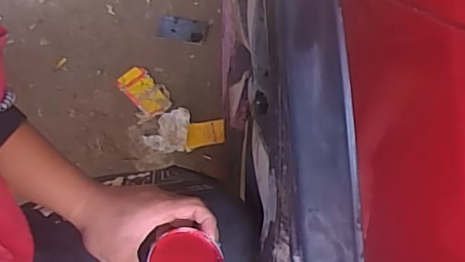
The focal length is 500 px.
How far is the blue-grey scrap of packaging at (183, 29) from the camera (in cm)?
125.7
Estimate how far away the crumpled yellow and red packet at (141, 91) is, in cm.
115.3
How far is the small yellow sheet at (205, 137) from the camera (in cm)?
109.9
